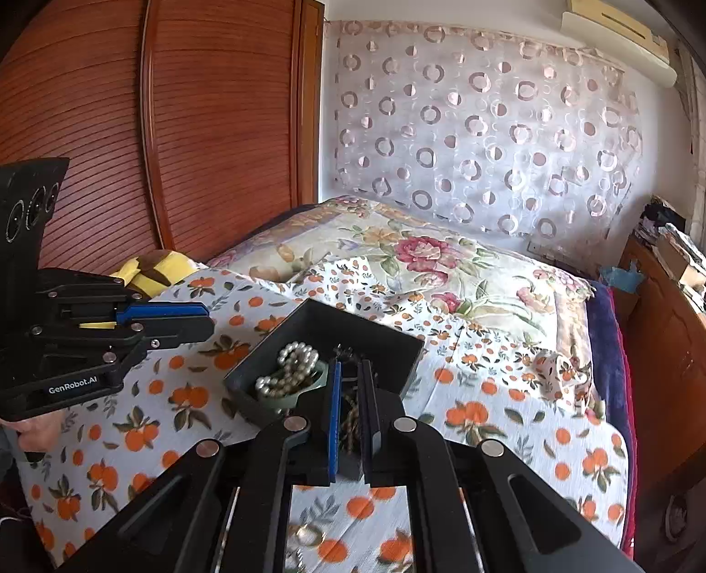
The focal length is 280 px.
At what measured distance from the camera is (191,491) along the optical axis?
0.046 m

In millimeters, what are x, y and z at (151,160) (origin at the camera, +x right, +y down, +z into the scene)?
(-607, -392, 627)

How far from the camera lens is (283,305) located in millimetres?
363

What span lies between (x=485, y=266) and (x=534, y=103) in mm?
1276

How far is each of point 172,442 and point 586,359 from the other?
98.3 centimetres

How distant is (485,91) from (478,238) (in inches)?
42.14

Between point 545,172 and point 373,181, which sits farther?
point 373,181

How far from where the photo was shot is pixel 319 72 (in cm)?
173.5

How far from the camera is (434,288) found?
89.3 centimetres

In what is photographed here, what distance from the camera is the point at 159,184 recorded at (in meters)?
0.688

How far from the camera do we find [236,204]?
1.030 meters

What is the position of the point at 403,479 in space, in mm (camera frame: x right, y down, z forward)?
(14, 54, 65)

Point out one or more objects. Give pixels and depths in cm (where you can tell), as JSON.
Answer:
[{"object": "box", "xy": [359, 325], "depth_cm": 26.8}, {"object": "wooden wardrobe", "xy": [190, 129], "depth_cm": 71.5}, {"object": "brown beads", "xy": [350, 421]}]

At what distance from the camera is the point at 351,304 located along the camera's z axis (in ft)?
2.475

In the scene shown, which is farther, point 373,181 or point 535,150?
point 373,181

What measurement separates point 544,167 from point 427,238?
1108mm

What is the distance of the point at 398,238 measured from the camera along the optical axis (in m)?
1.182

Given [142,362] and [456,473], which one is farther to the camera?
[142,362]
